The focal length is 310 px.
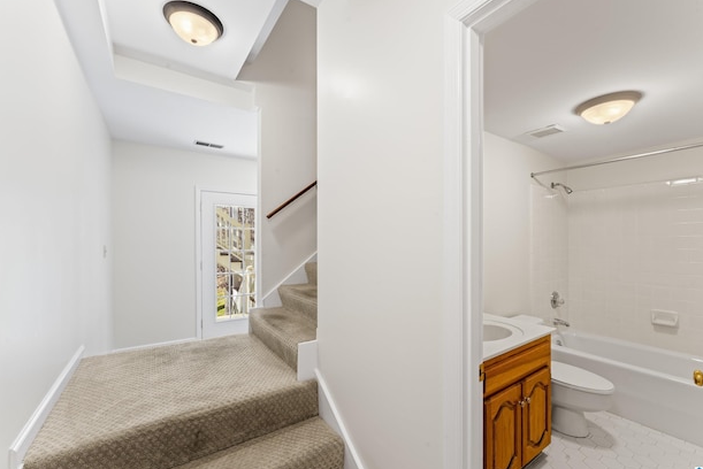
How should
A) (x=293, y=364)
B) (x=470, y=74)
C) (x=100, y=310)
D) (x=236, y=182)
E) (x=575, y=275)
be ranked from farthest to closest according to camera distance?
(x=236, y=182) → (x=575, y=275) → (x=100, y=310) → (x=293, y=364) → (x=470, y=74)

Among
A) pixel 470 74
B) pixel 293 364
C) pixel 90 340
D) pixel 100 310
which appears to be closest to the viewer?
pixel 470 74

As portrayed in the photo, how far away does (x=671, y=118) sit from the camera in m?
2.35

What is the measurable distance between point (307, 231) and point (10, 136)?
6.65 ft

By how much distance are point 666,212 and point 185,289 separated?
504 cm

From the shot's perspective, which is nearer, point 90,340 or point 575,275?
point 90,340

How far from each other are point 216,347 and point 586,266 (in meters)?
3.67

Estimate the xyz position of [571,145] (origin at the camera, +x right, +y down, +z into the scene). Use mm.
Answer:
(2137, -869, 2992)

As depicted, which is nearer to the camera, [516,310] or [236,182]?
[516,310]

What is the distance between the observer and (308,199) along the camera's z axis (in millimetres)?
2920

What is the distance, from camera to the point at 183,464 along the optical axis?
132cm

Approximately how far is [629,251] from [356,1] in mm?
3407

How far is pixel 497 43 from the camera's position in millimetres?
1575

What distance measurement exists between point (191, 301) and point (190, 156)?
1759mm

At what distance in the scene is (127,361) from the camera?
6.20 feet

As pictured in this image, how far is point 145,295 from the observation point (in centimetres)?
353

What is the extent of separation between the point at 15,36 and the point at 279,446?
6.13 ft

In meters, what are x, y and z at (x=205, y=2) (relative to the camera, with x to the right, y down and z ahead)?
(-0.80, -1.27, 1.71)

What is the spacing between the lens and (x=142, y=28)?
6.35 feet

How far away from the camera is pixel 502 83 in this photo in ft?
6.44

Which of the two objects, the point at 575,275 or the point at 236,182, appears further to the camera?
the point at 236,182

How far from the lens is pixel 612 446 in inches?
81.9

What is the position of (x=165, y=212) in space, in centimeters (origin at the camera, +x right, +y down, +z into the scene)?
(-217, -26, 366)
